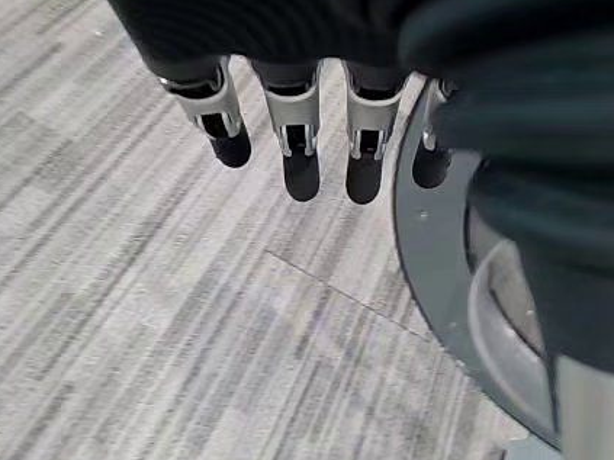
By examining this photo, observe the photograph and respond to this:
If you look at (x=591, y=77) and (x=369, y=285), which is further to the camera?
(x=369, y=285)

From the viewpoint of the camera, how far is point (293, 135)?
17.1 cm

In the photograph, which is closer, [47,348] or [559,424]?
[559,424]

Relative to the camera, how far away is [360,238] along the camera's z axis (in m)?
0.667

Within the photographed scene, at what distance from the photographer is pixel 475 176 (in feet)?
0.230

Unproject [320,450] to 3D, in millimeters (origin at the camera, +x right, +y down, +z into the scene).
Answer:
(16, 261, 516)

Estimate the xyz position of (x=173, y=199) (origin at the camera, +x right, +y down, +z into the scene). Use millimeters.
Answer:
(-172, -38, 617)

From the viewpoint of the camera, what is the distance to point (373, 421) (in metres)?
0.546

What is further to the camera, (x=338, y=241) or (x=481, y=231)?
(x=338, y=241)

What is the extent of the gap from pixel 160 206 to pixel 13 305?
0.192 metres

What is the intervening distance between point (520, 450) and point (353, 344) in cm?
24.7

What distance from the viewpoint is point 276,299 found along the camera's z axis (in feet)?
1.925

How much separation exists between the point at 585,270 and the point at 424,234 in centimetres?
31.1

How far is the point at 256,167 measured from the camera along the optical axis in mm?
676

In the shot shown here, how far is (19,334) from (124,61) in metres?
0.401

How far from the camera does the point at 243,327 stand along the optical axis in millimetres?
559

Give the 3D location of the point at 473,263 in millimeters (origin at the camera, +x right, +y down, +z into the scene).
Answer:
(127, 25, 332)

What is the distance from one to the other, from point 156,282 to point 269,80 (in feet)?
1.586

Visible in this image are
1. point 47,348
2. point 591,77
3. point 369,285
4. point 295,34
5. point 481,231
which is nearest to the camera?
point 591,77

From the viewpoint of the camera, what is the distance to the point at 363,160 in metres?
0.166

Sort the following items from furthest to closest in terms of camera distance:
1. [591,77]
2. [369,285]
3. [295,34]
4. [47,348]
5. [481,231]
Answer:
[369,285]
[47,348]
[481,231]
[295,34]
[591,77]

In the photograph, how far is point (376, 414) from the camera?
1.809 ft
